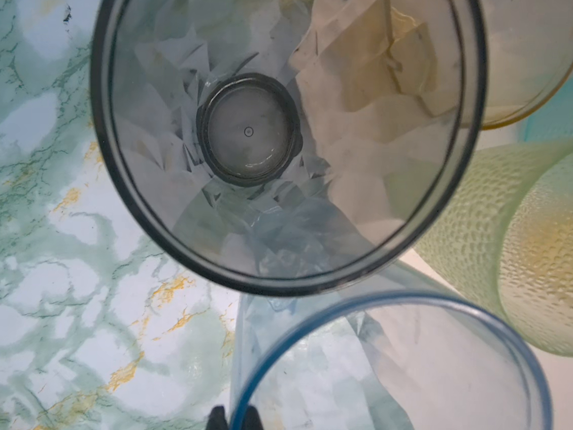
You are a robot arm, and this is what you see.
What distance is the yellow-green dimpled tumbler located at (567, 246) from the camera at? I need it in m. Approx. 0.138 metres.
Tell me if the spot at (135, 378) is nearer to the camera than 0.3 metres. Yes.
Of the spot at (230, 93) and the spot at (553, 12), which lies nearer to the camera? The spot at (553, 12).
